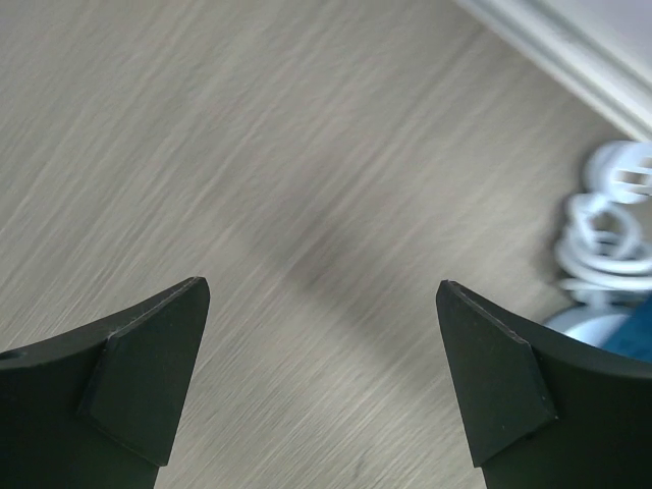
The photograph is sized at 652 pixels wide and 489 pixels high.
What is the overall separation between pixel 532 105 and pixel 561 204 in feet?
0.227

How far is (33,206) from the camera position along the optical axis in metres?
0.340

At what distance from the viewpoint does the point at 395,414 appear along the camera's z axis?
0.286m

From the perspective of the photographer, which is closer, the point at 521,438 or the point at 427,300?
the point at 521,438

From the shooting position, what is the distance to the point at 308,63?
0.963ft

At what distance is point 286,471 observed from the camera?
0.301 metres

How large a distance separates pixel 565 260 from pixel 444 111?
0.129 metres

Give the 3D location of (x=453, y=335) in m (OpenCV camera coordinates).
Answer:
(0.042, 0.030, 0.133)

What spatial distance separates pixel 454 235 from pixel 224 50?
0.730 ft

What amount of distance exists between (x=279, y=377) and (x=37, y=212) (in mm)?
252

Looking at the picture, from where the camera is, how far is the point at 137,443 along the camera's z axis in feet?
0.320

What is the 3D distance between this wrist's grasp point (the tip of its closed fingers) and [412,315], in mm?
151

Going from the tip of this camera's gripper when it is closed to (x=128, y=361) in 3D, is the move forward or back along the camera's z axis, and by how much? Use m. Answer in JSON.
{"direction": "back", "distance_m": 0.057}

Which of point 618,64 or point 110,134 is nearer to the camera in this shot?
point 618,64

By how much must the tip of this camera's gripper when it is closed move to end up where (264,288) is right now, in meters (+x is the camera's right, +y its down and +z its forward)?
(-0.045, 0.016, 0.153)

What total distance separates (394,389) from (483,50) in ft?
0.803

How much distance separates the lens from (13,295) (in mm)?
345

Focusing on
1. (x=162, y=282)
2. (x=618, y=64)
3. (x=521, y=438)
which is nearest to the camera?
(x=521, y=438)

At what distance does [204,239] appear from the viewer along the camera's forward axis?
31.1cm

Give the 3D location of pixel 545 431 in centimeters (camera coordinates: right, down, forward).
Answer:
(4.3, 3.7, 7.7)

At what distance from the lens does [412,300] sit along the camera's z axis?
0.283 meters

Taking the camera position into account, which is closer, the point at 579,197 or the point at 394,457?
the point at 579,197

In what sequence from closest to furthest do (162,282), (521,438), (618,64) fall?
(521,438), (618,64), (162,282)

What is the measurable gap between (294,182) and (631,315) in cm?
23.5

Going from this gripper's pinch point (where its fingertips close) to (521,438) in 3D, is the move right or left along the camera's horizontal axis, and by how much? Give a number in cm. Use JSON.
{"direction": "right", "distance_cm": 4.5}

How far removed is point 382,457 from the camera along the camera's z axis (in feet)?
0.945

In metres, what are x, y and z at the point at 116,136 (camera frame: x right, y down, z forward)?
(-0.173, -0.088, 0.324)
